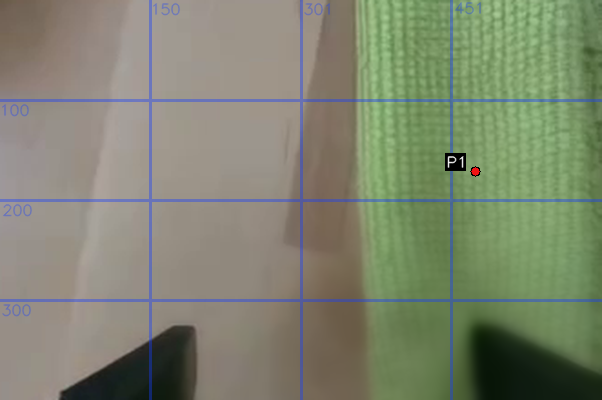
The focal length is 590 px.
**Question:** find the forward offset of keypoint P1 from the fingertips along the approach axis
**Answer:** 6 mm.

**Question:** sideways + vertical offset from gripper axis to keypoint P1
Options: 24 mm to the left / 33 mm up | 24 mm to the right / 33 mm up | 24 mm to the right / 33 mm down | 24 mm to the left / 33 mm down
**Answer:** 24 mm to the right / 33 mm up

